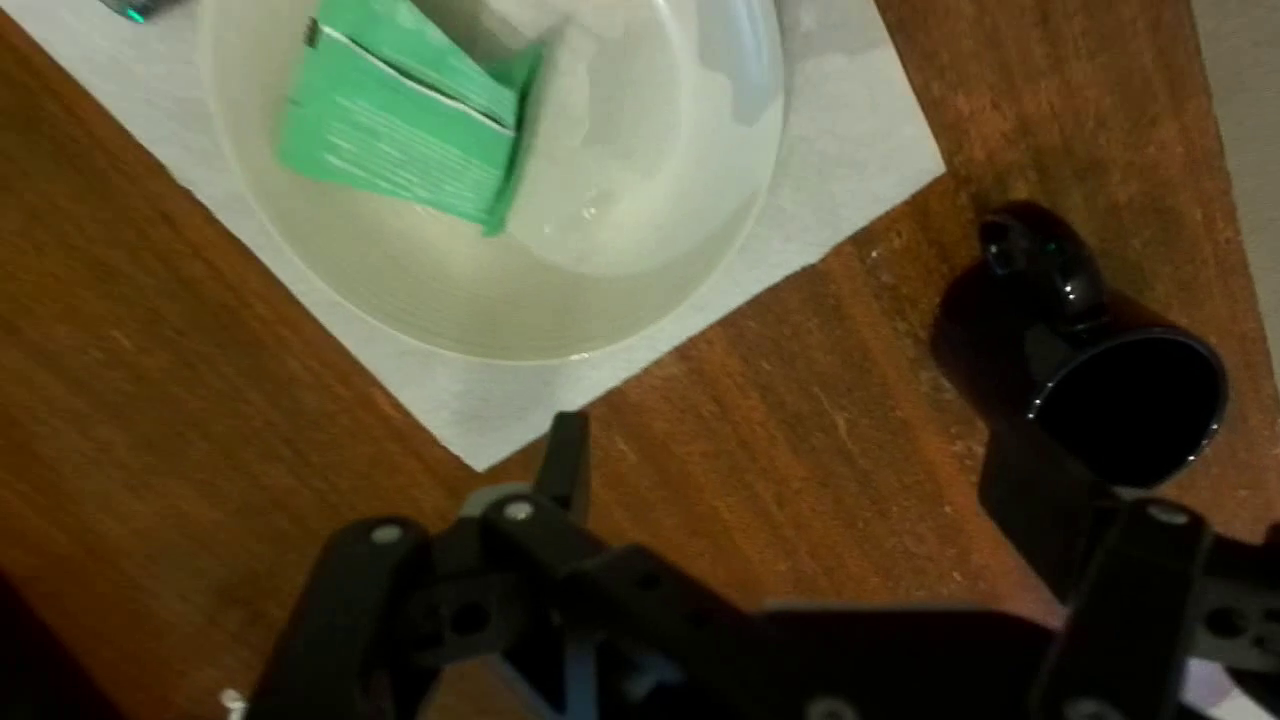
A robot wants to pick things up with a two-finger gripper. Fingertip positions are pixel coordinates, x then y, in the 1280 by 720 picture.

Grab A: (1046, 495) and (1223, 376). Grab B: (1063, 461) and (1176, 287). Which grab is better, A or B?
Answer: B

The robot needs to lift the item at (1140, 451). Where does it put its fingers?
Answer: [[990, 417], [1186, 319]]

